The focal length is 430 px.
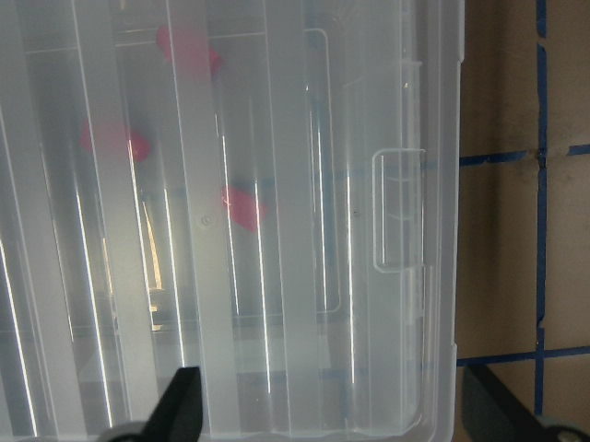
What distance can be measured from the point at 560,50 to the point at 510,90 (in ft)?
0.212

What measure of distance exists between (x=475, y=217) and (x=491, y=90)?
138 millimetres

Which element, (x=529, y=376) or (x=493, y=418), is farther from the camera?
(x=529, y=376)

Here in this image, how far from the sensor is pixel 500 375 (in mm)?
516

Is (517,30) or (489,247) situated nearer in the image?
(517,30)

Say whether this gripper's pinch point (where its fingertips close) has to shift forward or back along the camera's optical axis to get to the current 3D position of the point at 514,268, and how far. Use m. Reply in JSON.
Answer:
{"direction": "forward", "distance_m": 0.330}

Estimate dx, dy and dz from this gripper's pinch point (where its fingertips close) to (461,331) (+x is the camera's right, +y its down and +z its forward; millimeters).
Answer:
(180, 75, 346)

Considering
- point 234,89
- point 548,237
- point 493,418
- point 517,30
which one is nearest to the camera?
point 493,418

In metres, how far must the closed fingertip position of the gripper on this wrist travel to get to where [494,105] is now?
0.397

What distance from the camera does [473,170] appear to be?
46.8 centimetres

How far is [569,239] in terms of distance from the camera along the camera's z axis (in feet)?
1.584

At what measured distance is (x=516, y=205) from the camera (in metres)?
0.475

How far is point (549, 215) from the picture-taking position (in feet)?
1.566

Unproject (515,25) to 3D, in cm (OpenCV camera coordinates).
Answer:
(22.2, -19.9, 43.7)

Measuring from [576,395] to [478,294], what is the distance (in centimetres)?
18.8

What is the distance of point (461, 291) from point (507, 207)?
0.108 metres

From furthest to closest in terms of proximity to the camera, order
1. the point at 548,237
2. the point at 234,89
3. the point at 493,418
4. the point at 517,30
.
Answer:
the point at 548,237 > the point at 517,30 > the point at 234,89 > the point at 493,418

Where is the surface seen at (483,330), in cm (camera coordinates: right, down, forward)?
(21.7, 13.3, 50.4)

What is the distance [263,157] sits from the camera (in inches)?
14.97

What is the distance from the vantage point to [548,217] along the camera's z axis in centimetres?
47.8

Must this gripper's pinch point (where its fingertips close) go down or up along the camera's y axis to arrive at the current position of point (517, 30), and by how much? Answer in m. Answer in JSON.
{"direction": "up", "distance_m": 0.254}

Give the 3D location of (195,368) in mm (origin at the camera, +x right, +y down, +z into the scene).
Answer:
(-35, 50, 141)

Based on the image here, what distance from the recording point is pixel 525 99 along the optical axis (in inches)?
17.80

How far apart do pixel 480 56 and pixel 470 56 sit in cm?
1.1

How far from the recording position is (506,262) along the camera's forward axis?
0.488 meters

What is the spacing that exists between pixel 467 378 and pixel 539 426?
3.1cm
